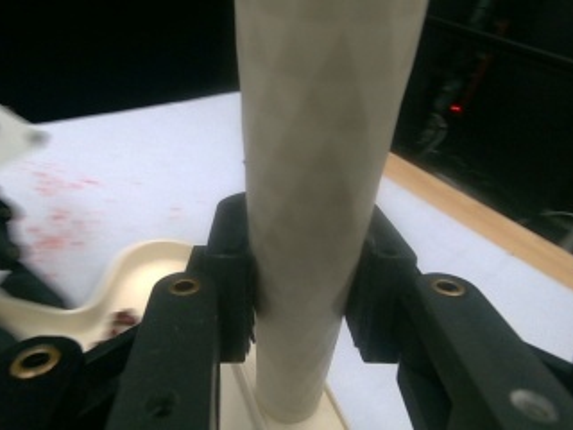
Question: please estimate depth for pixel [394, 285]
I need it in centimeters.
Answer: about 7.9 cm

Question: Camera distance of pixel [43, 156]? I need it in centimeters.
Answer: about 34.8 cm

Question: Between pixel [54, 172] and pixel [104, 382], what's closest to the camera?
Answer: pixel [104, 382]

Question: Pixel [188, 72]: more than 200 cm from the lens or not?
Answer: nope

